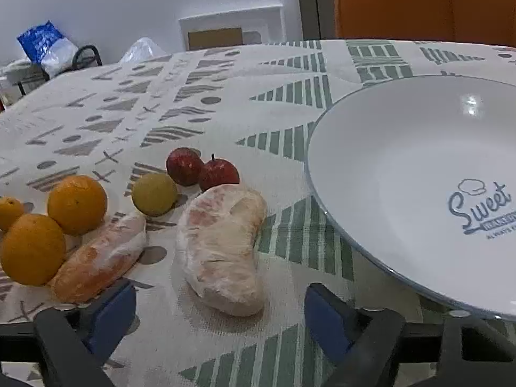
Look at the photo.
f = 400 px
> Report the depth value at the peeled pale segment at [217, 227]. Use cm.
Approx. 20.5 cm
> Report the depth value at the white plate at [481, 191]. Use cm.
Approx. 19.7 cm
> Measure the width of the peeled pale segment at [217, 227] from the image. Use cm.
Approx. 3.6 cm
